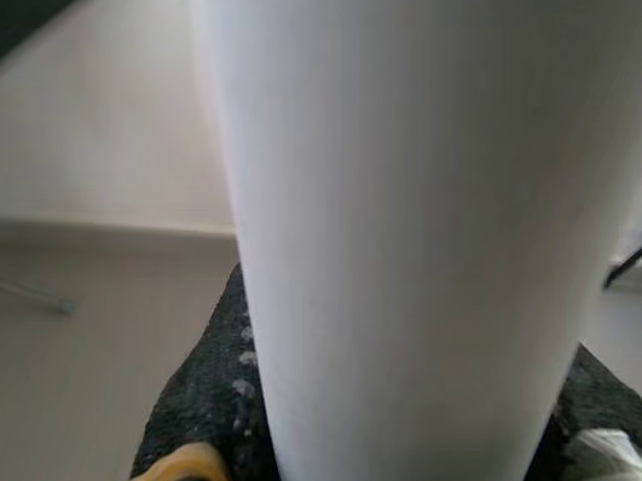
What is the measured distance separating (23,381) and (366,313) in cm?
102.7

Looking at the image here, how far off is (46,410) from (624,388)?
39.35 inches

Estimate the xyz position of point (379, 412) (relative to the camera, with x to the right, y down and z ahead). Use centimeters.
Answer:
(0.7, 2.1, 6.0)

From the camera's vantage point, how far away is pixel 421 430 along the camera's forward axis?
0.201 ft

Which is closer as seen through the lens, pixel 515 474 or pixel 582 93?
pixel 582 93

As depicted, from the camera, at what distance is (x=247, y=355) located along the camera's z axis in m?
0.065

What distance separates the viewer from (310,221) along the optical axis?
0.051 metres

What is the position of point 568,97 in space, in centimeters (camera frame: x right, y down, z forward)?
(2.2, -1.3, 4.3)

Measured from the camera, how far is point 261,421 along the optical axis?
0.201ft

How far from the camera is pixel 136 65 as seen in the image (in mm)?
887

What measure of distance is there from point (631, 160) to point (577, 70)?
13mm

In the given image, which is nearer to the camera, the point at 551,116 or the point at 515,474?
the point at 551,116

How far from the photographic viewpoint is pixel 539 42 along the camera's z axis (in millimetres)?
42

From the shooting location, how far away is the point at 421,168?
4.6 centimetres

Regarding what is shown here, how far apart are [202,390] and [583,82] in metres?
0.054

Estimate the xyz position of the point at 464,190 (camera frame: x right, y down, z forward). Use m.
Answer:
(0.014, -0.005, 0.046)

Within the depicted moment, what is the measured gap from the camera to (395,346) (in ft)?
0.183

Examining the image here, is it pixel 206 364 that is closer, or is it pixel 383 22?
pixel 383 22

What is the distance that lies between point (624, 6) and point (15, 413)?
104.8 cm

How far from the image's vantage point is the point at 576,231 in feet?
0.166

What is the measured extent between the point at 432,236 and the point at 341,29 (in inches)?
0.84
